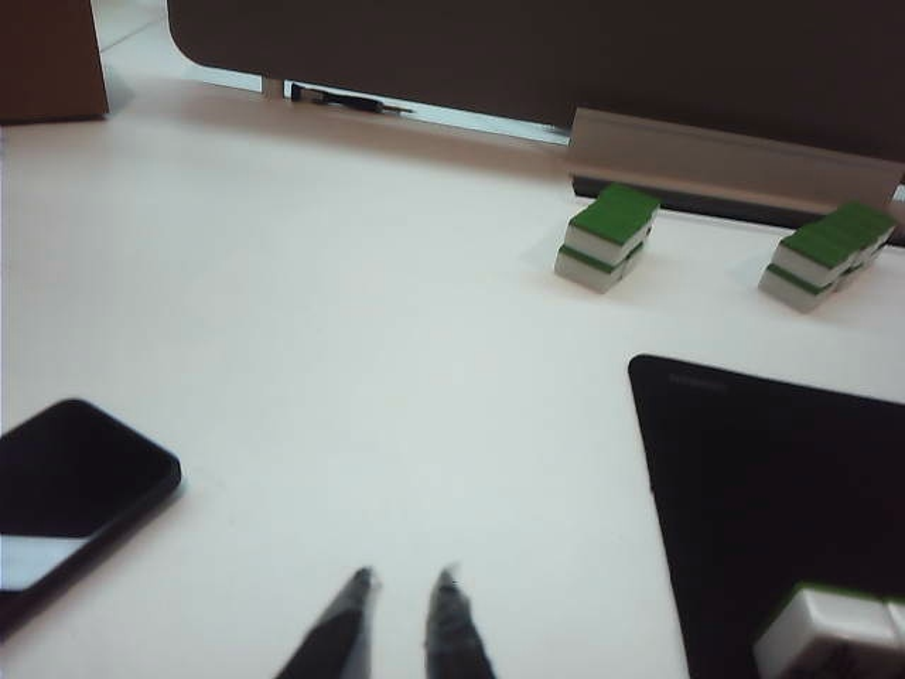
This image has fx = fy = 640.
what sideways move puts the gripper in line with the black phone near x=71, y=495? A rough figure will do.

Just about 15 cm left.

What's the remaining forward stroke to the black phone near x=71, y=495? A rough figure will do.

I'd say 13 cm.

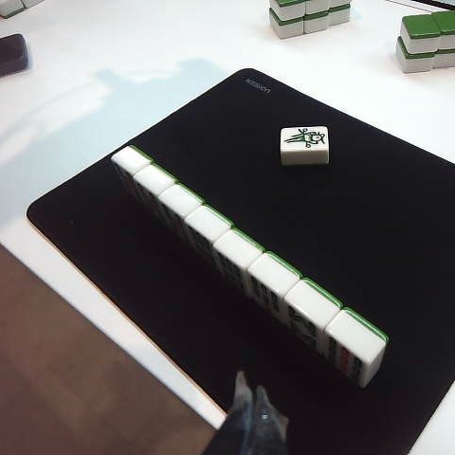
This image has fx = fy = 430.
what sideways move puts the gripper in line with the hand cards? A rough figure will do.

Just about 3 cm left.

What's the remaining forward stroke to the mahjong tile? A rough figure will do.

I'd say 31 cm.

